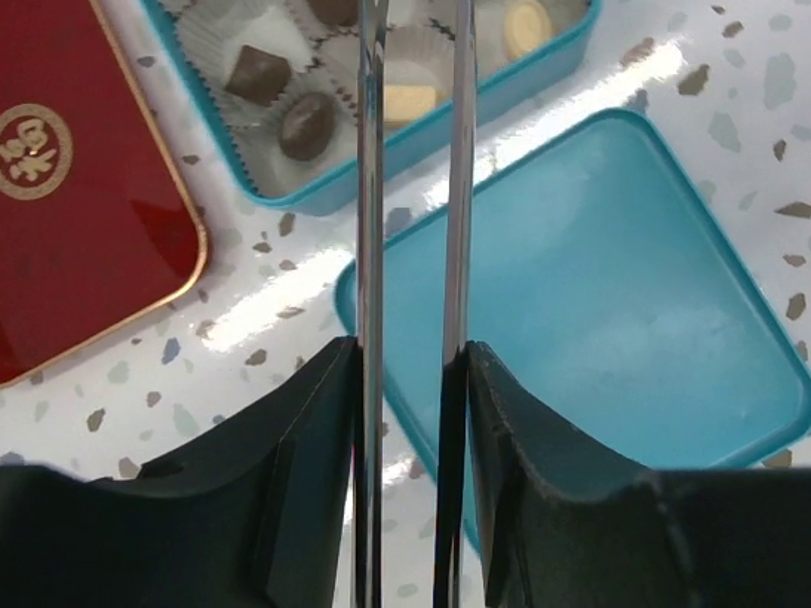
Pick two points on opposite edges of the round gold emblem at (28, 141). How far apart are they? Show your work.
Actual size ~ 5.5 cm
Edges: (28, 104), (28, 199)
Apparent size = 199 - 104 = 95 px
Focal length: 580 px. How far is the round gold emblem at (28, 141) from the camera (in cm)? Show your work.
Depth = focal length * actual size / apparent size = 580 * 5.5 / 95 = 33.6 cm
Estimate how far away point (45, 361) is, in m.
0.33
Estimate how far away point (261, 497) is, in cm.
6.4
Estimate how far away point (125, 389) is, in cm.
32.7
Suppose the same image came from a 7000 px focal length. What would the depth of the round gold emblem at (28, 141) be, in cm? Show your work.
Depth = focal length * actual size / apparent size = 7000 * 5.5 / 95 = 405.3 cm
